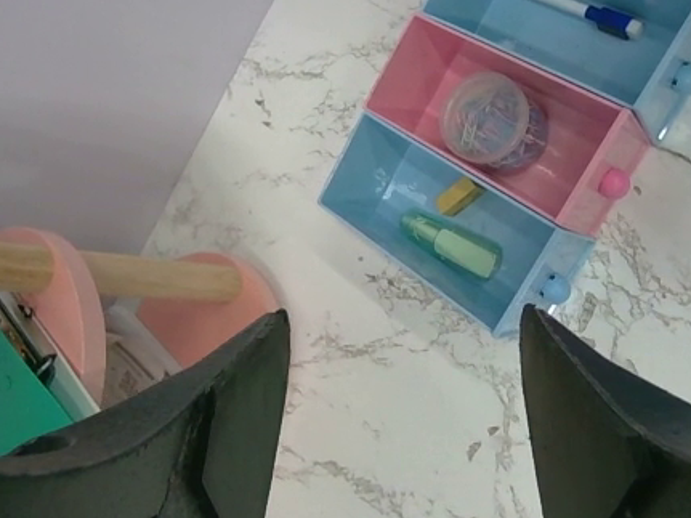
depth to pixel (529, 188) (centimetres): 43
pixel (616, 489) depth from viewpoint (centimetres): 8
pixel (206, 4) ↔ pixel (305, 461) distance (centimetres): 40
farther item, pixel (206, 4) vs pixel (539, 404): pixel (206, 4)
